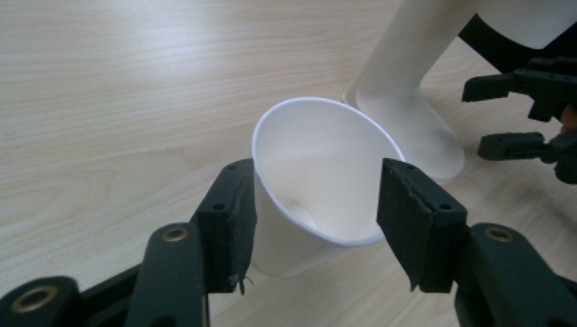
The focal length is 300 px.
**Estimate how far from the lens the white paper cup is. A rough figure will do.**
About 19 cm from the camera.

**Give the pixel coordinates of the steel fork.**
I don't see any steel fork in this image.

